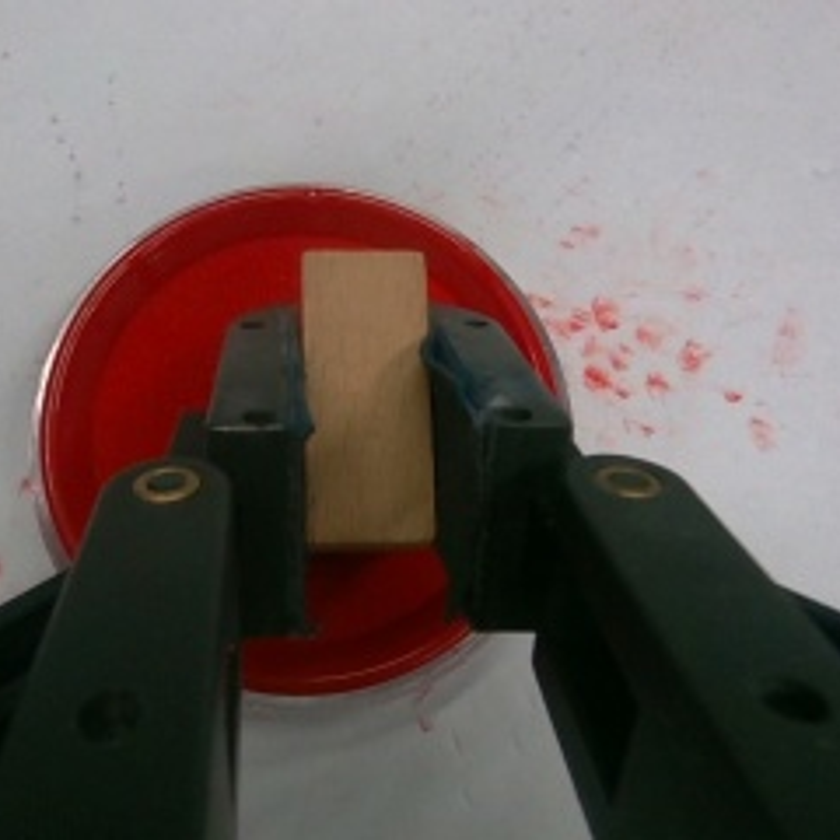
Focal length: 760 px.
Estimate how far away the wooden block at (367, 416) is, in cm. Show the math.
Actual size ≈ 3.7 cm
Opposite edges: (363, 252), (371, 546)
Apparent size = √((371 − 363)² + (546 − 252)²) = 294 px
Depth = focal length × actual size / apparent size = 760 × 3.7 / 294 = 9.6 cm
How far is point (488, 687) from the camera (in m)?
0.117
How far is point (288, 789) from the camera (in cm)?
11.3
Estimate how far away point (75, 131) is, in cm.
13.8
